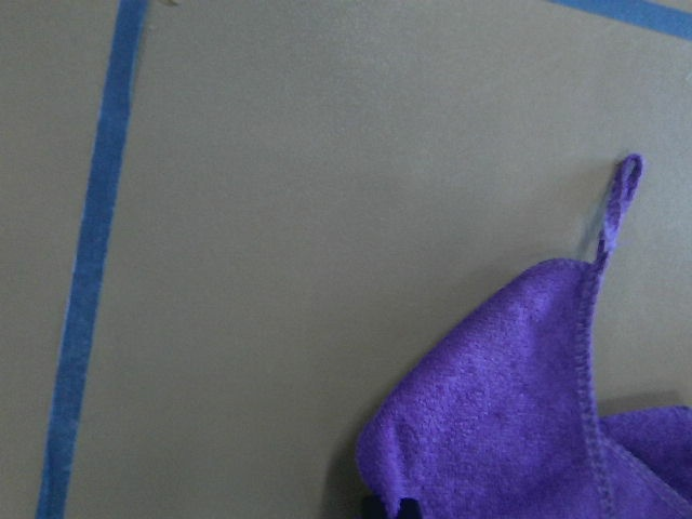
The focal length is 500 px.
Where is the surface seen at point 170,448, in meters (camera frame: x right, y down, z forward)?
(-0.065, 0.070, 0.184)

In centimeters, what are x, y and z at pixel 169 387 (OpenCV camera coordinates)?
(-6.5, 4.8, 18.3)

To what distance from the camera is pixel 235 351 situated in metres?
0.186

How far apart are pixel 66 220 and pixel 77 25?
6.7 cm

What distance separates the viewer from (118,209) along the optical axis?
0.177 meters

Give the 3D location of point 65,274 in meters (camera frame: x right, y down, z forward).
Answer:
(-0.099, 0.006, 0.176)

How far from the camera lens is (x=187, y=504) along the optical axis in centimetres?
18.6

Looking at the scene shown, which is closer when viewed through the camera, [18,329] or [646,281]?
[18,329]

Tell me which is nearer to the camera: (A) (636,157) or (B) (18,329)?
(B) (18,329)

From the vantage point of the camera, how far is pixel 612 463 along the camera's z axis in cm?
18.2

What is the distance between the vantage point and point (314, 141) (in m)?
0.185

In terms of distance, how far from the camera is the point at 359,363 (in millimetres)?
192

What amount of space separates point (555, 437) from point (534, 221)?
0.083 metres

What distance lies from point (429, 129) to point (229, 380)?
121mm

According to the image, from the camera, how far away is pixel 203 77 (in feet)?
0.587

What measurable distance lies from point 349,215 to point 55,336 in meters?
0.114

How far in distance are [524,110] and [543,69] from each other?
1.8 cm

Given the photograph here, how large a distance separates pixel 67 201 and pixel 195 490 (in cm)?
11.5

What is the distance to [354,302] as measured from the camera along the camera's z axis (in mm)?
191

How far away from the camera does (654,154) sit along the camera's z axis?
0.204 m

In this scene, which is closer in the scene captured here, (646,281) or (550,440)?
(550,440)
